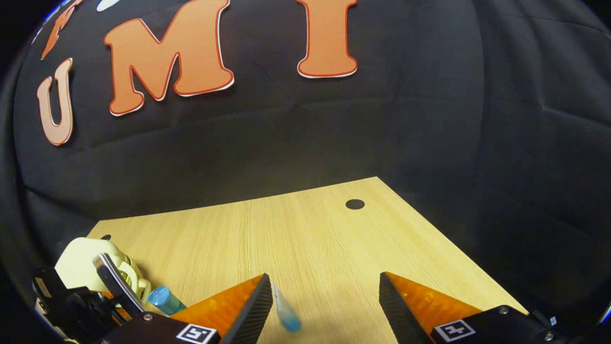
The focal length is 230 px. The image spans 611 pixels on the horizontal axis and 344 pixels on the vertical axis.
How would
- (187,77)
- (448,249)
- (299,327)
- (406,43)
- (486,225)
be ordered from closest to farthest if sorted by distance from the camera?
(299,327), (448,249), (187,77), (406,43), (486,225)

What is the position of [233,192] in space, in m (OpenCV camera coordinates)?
(-0.211, 0.068, 0.647)

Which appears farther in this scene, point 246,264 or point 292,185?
point 292,185

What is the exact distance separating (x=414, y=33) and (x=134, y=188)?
980mm

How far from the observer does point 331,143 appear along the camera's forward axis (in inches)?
24.81

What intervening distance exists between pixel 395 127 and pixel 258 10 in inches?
21.11

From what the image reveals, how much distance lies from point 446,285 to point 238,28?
2.428ft

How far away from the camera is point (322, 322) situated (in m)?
0.286

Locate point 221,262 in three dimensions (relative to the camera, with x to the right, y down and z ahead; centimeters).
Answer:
(-18.4, 22.0, 43.7)

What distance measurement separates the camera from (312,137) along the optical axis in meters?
0.610

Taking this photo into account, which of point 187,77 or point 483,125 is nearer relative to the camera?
point 187,77

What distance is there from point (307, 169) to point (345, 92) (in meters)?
0.269

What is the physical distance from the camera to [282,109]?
54.9 cm

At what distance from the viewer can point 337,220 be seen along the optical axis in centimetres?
53.6

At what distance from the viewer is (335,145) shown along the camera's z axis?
2.085 ft

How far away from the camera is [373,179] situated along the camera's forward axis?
2.296 feet

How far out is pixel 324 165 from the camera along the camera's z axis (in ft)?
2.174

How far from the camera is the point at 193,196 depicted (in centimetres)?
62.1

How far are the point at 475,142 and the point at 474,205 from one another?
0.244 meters

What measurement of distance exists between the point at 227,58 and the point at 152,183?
1.463ft

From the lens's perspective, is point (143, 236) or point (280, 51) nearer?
point (280, 51)

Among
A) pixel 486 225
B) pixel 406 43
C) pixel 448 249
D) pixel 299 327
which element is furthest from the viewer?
pixel 486 225

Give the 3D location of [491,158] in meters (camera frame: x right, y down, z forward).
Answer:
(0.562, -0.052, 0.523)
